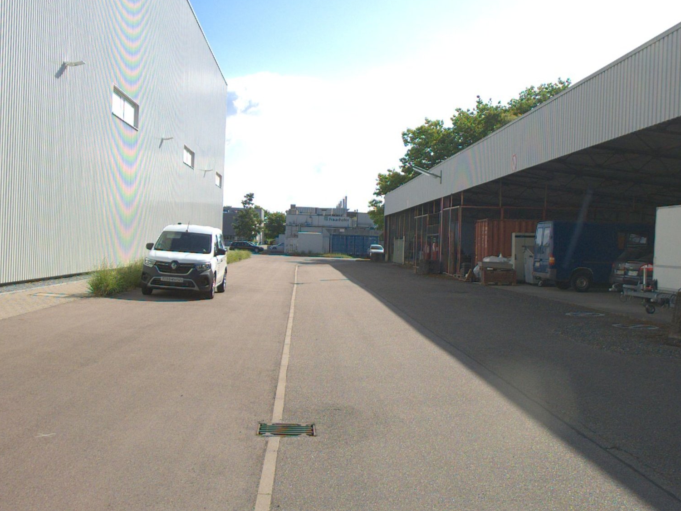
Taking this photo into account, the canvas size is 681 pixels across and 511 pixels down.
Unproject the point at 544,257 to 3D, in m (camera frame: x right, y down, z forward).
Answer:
(7.03, 0.06, 25.47)

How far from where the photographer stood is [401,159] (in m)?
69.5

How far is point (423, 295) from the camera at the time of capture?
72.4 feet

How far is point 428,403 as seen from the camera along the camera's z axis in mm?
7275

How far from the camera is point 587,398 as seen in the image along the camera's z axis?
7376mm

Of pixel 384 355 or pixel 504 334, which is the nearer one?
pixel 384 355

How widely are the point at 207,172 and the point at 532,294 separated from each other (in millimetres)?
35068

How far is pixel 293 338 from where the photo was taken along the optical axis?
12.2 metres

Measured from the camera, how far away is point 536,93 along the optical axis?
73906 mm

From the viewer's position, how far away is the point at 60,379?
7.68 m

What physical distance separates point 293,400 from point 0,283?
11944mm

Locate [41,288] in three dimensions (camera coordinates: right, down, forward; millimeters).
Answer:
(-7490, 800, 18143)

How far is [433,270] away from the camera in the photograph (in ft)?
125

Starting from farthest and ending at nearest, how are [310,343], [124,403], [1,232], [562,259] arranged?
[562,259], [1,232], [310,343], [124,403]

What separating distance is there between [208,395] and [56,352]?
9.55ft

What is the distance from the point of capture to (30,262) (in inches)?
740

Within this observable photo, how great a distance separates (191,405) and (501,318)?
954 cm

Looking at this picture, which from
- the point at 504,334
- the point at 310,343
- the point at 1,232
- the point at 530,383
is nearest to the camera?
the point at 530,383

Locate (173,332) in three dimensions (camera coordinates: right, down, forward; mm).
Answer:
(-2709, 1201, 11875)

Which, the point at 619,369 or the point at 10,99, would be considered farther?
the point at 10,99

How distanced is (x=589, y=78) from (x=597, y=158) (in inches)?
522

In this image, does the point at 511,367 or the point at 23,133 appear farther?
the point at 23,133

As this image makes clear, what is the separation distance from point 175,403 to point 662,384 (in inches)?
207
